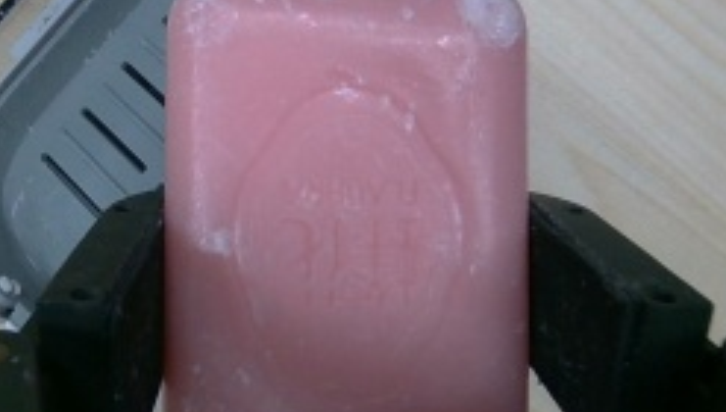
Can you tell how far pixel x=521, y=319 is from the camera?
Relative to the camera, pixel x=521, y=319 sits at a depth of 0.088 m.

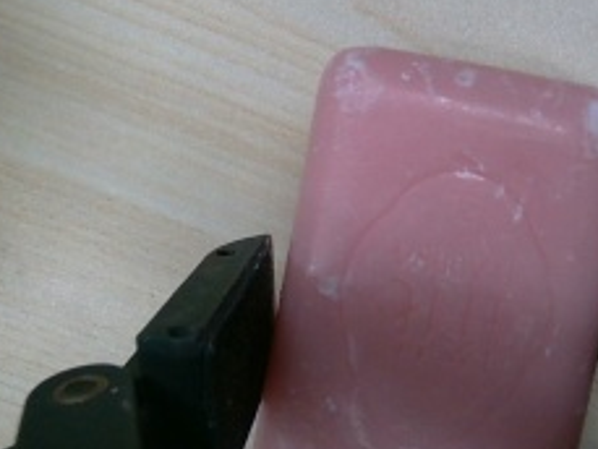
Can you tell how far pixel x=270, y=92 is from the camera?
Relative to the camera, pixel x=270, y=92 sits at a depth of 0.120 m.

